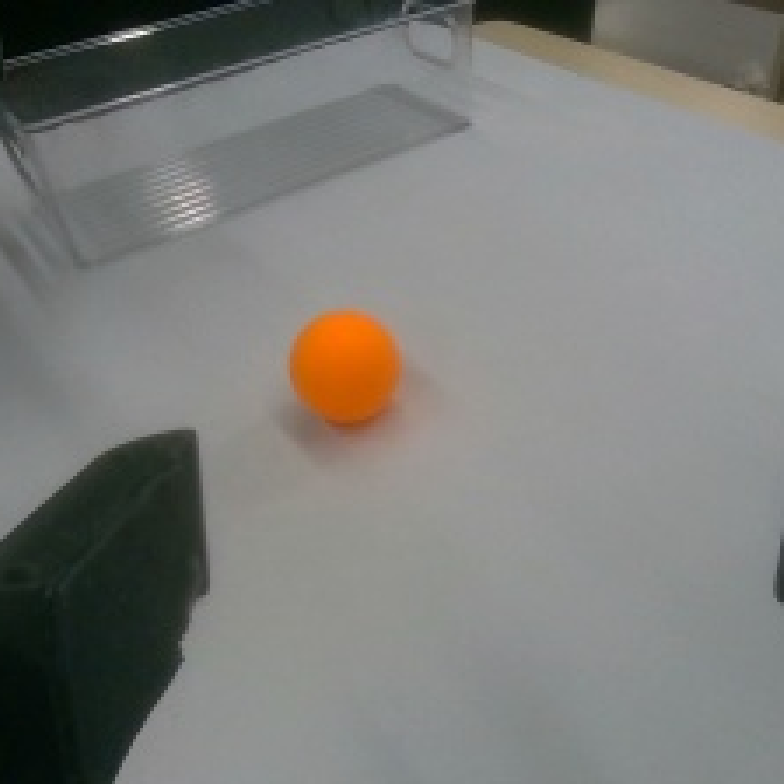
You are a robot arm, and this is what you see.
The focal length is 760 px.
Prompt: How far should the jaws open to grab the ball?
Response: 4.0 centimeters.

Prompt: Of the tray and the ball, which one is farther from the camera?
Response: The tray.

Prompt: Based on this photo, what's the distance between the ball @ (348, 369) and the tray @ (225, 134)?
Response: 19.2 centimeters.

